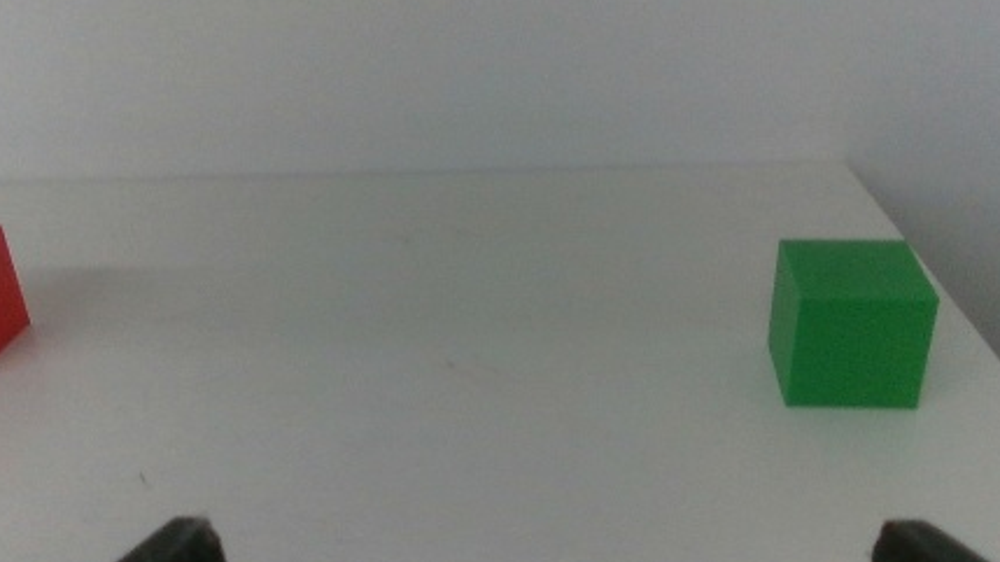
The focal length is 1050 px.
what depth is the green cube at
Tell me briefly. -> Along the camera's viewing axis, the green cube is 39.9cm out.
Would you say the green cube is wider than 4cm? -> yep
